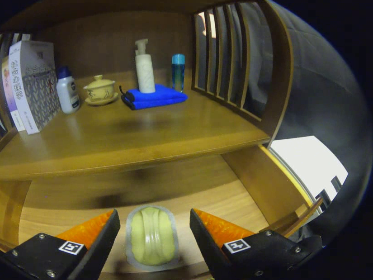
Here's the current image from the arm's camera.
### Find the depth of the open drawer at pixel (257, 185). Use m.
0.240 m.

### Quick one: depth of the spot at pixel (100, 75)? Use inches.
Looks like 11.3 in.

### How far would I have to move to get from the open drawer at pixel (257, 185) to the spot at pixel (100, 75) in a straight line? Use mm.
439 mm

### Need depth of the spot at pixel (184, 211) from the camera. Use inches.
The spot at pixel (184, 211) sits about 8.4 in away.

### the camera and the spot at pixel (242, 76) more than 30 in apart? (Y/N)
N.

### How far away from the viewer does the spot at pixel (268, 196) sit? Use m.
It's 0.211 m away.

